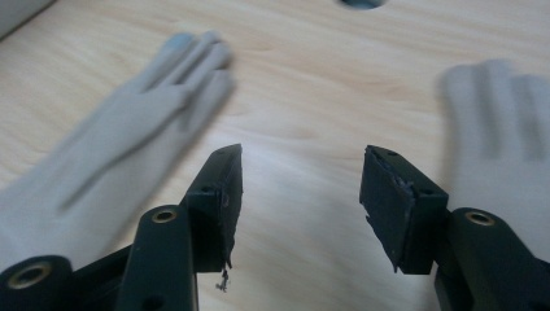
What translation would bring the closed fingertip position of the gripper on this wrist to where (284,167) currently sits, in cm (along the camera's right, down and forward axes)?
(-0.2, -0.1, 6.5)

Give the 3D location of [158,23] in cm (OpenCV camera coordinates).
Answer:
(-10.6, -12.2, 25.7)

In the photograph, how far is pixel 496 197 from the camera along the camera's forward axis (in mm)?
145

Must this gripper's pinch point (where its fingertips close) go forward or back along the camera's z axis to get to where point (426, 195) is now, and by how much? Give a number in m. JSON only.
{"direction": "back", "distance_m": 0.041}

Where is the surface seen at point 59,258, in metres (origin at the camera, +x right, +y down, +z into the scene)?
(-0.045, 0.021, 0.058)

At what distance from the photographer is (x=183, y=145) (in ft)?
0.62

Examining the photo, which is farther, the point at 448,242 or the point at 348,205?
the point at 348,205

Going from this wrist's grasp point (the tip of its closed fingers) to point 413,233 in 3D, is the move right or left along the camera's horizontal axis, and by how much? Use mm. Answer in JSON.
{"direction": "right", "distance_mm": 28}

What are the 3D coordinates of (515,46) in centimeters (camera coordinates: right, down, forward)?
(18.6, -8.5, 21.6)

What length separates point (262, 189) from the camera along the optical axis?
6.72 inches

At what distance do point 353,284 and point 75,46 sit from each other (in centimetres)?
29.2

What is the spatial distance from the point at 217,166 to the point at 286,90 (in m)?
0.13

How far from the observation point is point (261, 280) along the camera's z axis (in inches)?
5.74

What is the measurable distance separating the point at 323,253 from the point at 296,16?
0.20 metres

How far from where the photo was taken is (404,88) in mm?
202

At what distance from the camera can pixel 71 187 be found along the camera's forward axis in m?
0.18

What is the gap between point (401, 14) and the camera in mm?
243

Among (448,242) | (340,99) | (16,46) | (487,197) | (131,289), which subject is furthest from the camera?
(16,46)

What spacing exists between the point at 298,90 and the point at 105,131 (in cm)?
14.0

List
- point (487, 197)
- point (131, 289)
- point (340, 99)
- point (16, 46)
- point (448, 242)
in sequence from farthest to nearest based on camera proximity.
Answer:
point (16, 46), point (340, 99), point (487, 197), point (448, 242), point (131, 289)

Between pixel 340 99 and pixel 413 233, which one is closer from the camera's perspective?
pixel 413 233

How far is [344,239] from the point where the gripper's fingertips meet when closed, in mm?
62

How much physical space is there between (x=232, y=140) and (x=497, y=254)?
15.4cm

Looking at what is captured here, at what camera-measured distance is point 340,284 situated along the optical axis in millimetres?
142

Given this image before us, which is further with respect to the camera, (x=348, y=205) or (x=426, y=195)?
(x=348, y=205)

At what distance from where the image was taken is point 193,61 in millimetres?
214

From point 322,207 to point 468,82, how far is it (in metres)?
0.13
